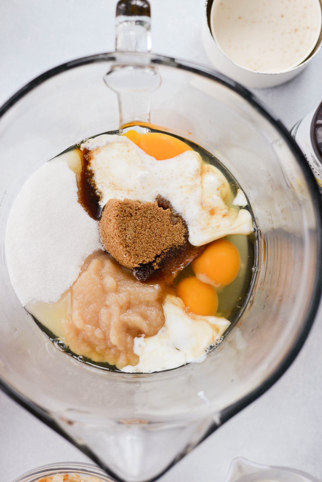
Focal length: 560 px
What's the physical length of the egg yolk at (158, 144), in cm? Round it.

5 centimetres

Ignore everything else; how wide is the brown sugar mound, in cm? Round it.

6 centimetres

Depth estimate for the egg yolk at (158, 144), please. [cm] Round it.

39 centimetres

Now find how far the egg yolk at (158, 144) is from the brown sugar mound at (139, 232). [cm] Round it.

7 centimetres

